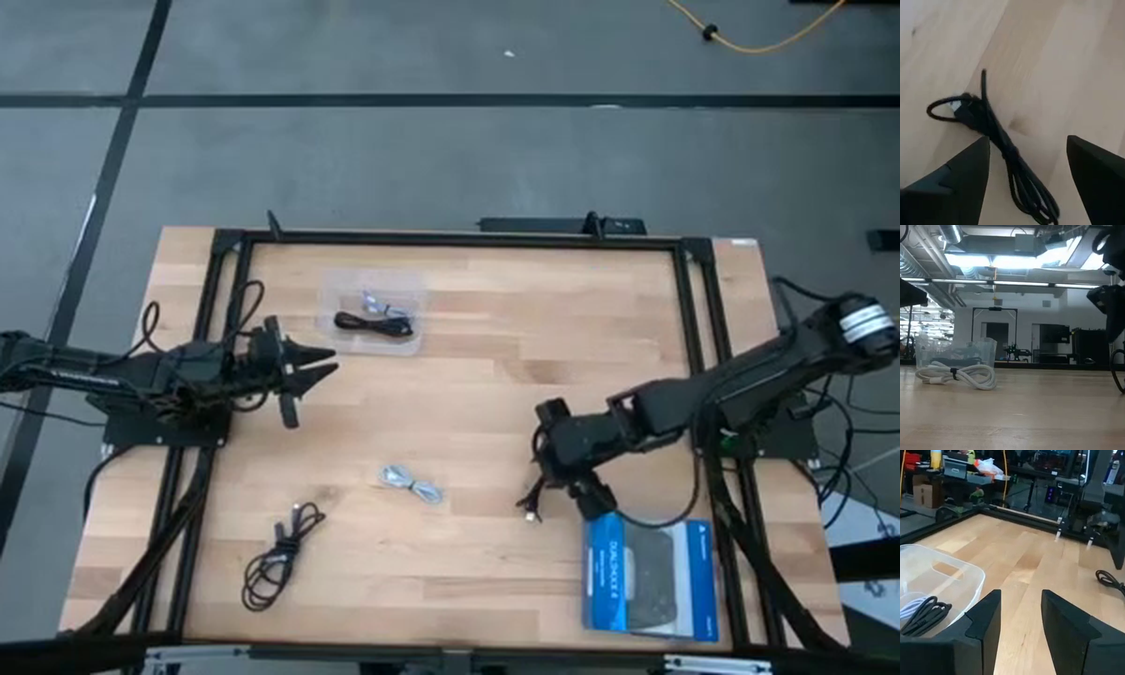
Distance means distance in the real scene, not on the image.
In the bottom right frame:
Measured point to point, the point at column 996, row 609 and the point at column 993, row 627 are 0.007 m apart.
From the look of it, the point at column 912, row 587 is 0.332 m from the camera.
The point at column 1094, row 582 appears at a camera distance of 0.472 m.
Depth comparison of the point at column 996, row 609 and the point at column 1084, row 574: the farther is the point at column 1084, row 574.
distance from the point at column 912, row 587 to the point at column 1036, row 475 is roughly 3.438 m
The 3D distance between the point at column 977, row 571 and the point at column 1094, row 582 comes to 0.302 m.
